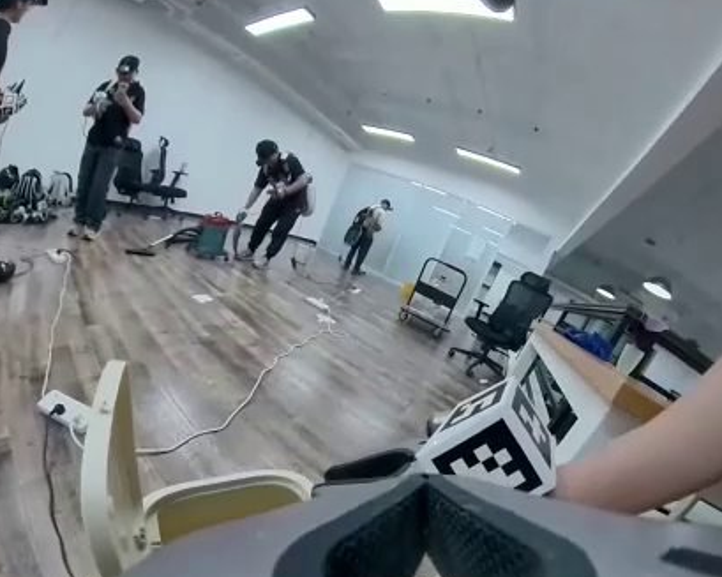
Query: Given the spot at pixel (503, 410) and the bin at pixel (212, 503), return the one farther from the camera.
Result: bin at pixel (212, 503)
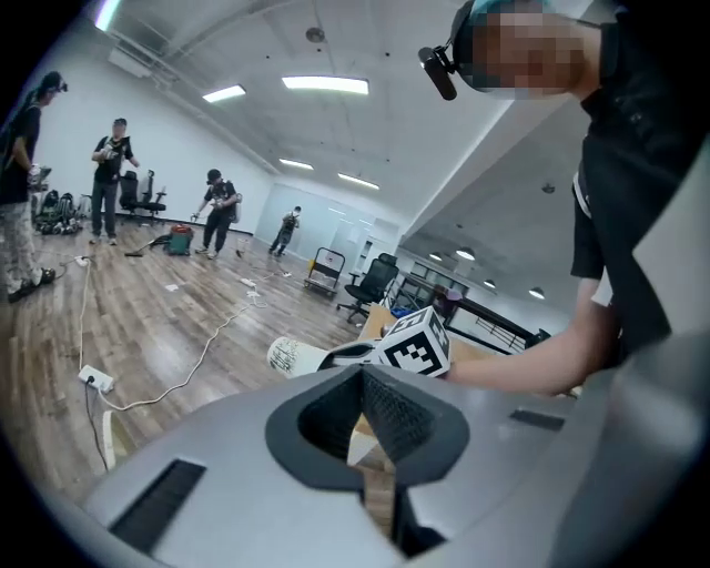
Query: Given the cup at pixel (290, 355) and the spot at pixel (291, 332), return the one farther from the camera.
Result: spot at pixel (291, 332)
